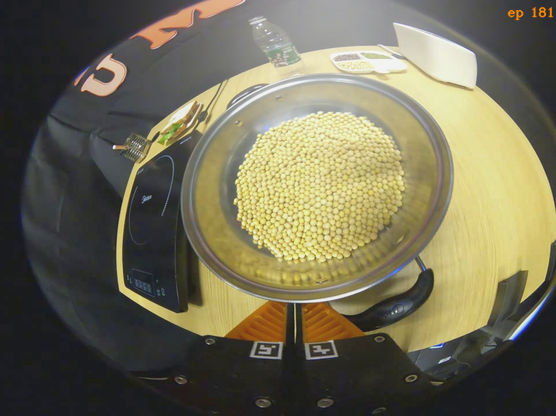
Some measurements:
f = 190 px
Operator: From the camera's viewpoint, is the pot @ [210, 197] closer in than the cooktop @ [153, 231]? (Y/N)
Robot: Y
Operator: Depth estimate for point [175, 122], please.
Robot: I'd estimate 38.2 cm.
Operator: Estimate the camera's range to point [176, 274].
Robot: Maybe 20.3 cm.
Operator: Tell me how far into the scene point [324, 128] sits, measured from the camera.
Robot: It's about 19.4 cm away.
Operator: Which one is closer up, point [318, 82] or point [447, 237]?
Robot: Looks like point [447, 237].
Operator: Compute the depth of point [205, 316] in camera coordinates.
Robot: Looks like 21.7 cm.
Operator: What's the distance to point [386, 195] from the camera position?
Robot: The camera is 14.7 cm from point [386, 195].
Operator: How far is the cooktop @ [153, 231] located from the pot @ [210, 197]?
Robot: About 14.6 cm, straight-line.
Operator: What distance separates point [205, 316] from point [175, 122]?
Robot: Best guess: 49.2 cm.
